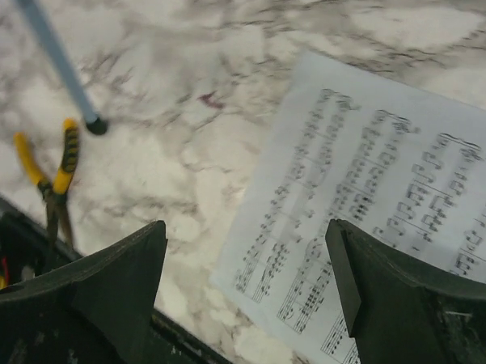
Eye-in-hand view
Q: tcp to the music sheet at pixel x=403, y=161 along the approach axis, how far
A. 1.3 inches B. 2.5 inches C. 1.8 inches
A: B
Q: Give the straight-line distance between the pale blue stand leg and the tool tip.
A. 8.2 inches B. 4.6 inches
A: A
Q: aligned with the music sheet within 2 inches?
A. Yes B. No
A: B
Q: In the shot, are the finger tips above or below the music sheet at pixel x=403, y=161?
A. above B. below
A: B
